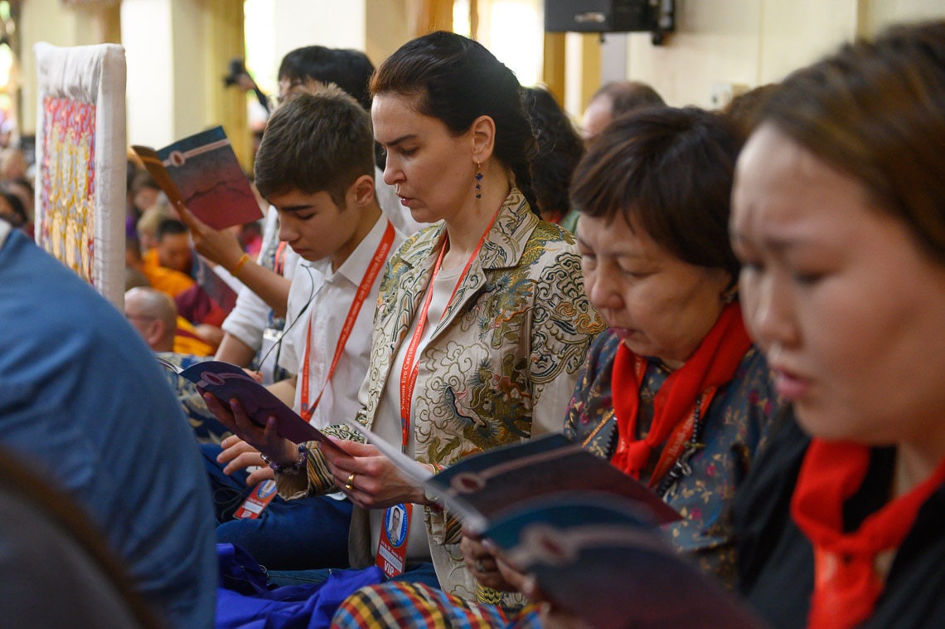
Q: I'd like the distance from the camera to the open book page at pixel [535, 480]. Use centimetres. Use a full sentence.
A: Seen from the camera, the open book page at pixel [535, 480] lies at a depth of 121.5 centimetres.
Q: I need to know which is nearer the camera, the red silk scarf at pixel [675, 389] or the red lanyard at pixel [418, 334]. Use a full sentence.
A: For the red silk scarf at pixel [675, 389] versus the red lanyard at pixel [418, 334], closer to the camera is the red silk scarf.
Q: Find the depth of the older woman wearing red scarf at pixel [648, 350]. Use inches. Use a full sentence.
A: The older woman wearing red scarf at pixel [648, 350] is at a depth of 56.2 inches.
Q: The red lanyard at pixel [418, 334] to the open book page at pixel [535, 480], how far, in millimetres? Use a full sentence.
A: From the red lanyard at pixel [418, 334] to the open book page at pixel [535, 480] it is 603 millimetres.
